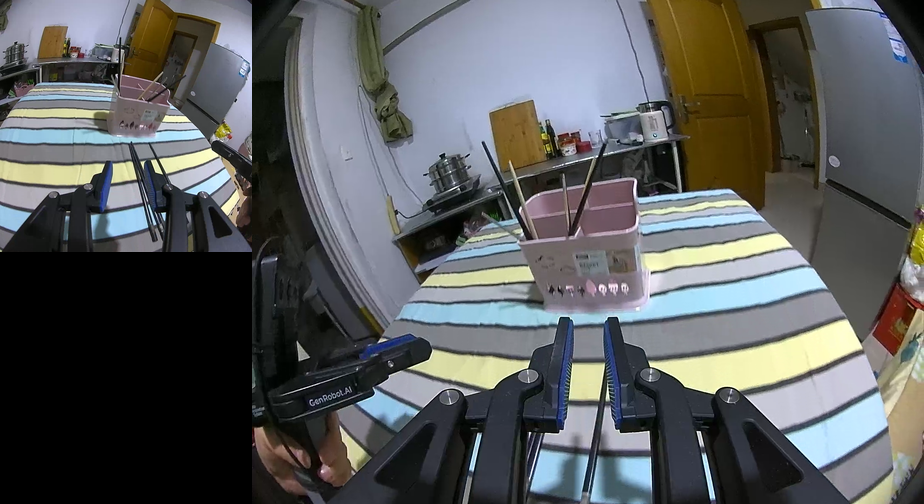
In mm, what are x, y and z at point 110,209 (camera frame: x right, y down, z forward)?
(-27, 140, 166)

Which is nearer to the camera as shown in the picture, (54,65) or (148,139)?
(148,139)

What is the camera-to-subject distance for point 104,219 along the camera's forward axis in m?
0.147

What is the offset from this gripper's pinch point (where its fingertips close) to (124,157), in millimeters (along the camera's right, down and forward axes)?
(-5, 29, 135)

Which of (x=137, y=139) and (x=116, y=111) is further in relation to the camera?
(x=137, y=139)

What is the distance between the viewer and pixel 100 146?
10.74 inches

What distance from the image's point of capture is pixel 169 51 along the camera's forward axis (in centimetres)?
295.9

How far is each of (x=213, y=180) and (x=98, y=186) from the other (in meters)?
0.355

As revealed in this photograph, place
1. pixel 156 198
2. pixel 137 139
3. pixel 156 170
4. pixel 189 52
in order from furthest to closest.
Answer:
pixel 189 52, pixel 137 139, pixel 156 170, pixel 156 198

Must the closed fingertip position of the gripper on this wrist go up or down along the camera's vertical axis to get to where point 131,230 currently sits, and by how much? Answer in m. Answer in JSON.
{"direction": "down", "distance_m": 0.129}

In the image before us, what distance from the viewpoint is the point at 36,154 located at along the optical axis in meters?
0.200

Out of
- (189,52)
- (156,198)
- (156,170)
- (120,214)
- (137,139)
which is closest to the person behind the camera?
(156,198)

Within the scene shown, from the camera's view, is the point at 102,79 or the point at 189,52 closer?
the point at 102,79

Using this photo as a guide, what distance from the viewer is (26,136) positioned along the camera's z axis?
0.732 ft

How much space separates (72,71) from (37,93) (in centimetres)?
116.6

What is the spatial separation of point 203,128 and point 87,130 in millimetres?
1240

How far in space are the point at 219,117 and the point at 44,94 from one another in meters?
1.398

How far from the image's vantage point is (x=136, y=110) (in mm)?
280

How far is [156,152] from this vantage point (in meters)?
0.301

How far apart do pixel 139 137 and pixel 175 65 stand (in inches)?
165.63

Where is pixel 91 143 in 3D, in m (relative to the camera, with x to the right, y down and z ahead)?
(-0.080, 0.040, 0.271)

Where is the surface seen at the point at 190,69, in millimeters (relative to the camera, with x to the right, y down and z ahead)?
(1629, -1481, 2478)

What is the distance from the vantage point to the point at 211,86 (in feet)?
3.107

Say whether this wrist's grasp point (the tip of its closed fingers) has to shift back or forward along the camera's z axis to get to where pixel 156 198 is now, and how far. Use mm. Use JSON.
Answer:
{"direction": "back", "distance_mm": 61}

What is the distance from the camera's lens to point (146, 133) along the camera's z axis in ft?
1.105

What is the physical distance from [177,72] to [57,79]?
3793 millimetres

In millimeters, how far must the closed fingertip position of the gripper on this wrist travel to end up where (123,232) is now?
128
